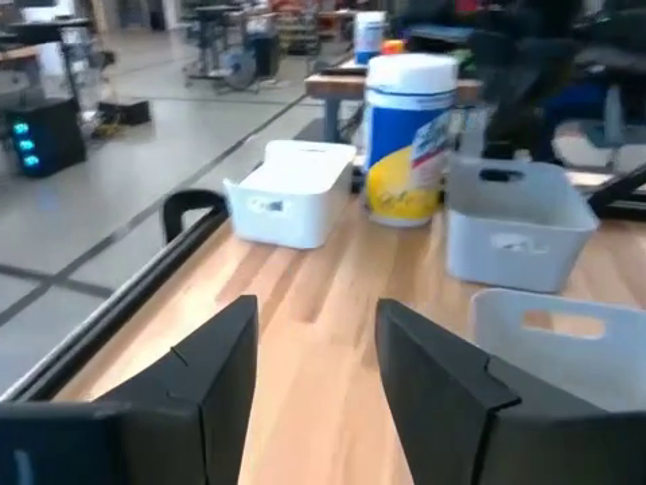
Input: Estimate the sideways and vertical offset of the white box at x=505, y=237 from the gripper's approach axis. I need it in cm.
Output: It's 22.0 centimeters to the right and 9.2 centimeters down.
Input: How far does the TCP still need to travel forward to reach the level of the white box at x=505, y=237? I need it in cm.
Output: Still 33.8 centimeters.
